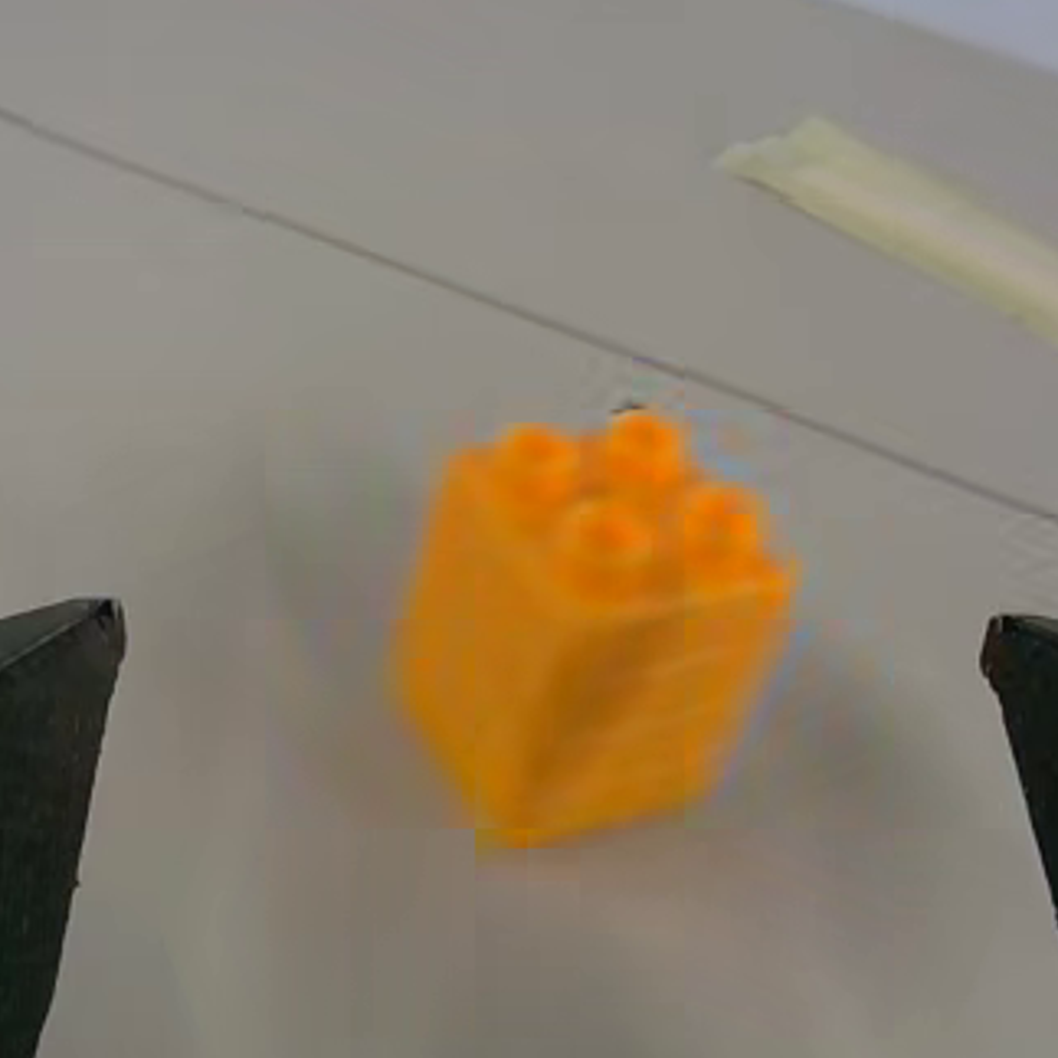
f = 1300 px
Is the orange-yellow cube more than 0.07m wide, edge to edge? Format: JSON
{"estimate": false}
